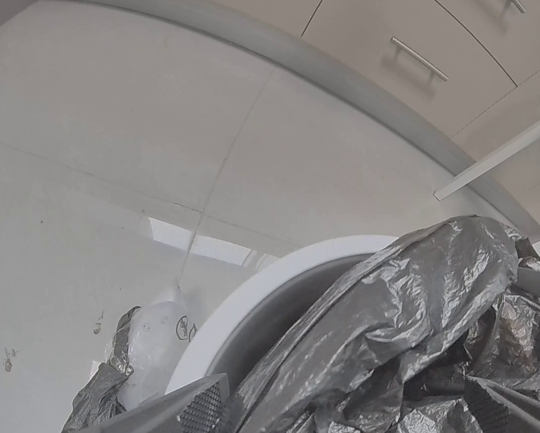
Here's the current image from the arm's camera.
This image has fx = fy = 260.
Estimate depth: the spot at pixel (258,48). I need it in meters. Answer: 0.599
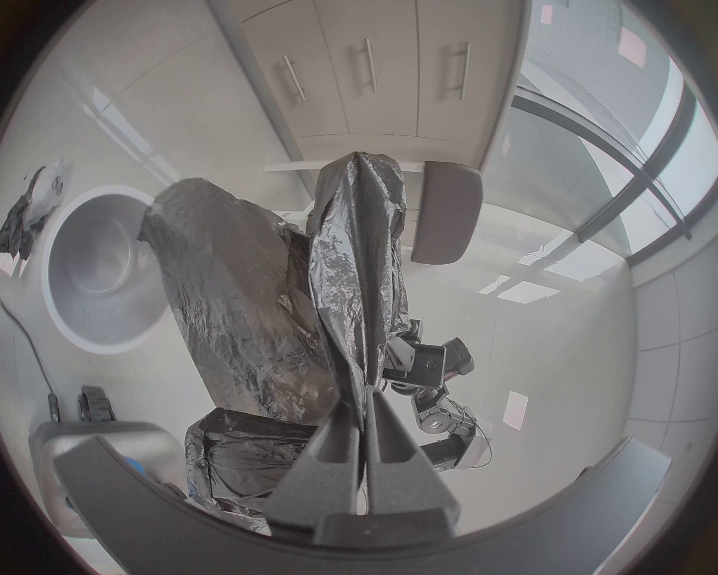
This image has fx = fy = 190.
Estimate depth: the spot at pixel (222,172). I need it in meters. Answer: 0.480
